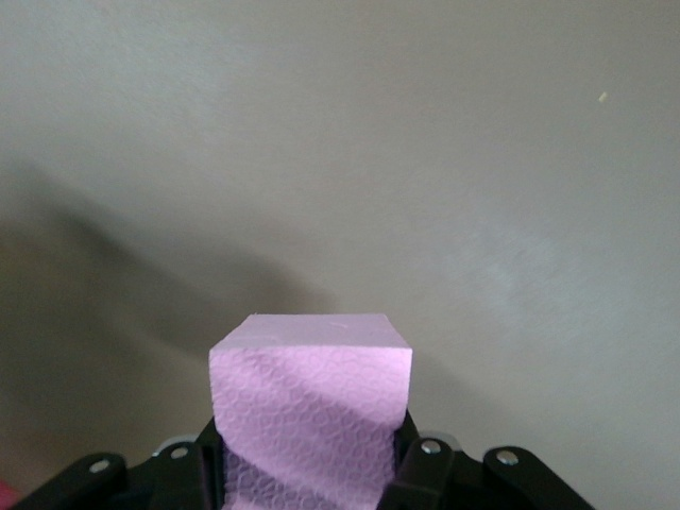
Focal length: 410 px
Range to the pink block at (x=309, y=414)? Report lengths in centimetres. Digits only.
12.3

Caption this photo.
Gripper holding a textured block

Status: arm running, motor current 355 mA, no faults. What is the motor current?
The motor current is 355 mA.

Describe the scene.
A light purple block with a textured front sits between two black gripper fingers fitted with metal screws. Behind it is a plain greyish surface with soft shadows on the left. A bit of something pinkish-red shows at the lower left edge.

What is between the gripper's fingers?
A light purple block with a textured face is between the black fingers.

